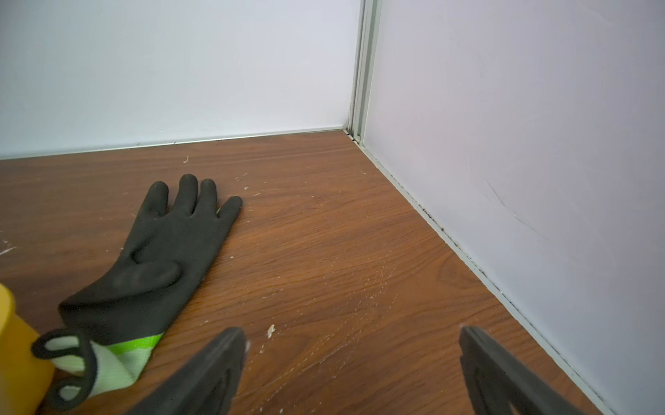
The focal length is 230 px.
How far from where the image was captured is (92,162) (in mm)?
375

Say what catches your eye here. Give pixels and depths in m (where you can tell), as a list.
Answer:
- box (14, 341)
- black glove (168, 251): 0.240 m

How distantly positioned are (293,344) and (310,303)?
0.039 metres

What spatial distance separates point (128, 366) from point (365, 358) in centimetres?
17.7

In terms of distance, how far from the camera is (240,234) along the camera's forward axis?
28.7cm

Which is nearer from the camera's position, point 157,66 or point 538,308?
point 538,308

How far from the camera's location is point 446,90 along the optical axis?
0.321 m

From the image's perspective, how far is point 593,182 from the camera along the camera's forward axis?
198mm

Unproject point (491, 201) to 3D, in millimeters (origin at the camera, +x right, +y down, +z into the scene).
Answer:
(179, -9, 282)

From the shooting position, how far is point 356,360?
19.7cm

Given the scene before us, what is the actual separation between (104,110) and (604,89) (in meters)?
0.628

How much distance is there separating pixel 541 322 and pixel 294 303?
258 mm

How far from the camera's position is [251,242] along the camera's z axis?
11.04 inches

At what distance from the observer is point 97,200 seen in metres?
0.309

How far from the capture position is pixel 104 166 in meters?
0.370

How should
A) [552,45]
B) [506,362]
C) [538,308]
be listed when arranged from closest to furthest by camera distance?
[506,362]
[552,45]
[538,308]

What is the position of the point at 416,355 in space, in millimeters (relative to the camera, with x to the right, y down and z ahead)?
(64, 121, 205)

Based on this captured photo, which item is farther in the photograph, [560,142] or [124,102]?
[124,102]
